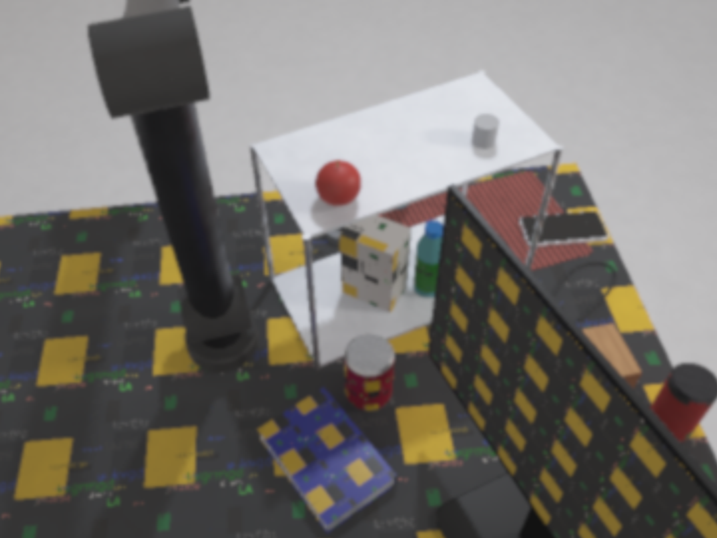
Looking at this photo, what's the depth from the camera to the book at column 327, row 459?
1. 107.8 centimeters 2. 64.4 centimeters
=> 1. 107.8 centimeters
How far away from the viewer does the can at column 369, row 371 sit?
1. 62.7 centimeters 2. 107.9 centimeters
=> 2. 107.9 centimeters
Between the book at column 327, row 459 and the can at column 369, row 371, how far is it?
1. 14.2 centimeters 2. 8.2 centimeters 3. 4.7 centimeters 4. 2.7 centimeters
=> 1. 14.2 centimeters
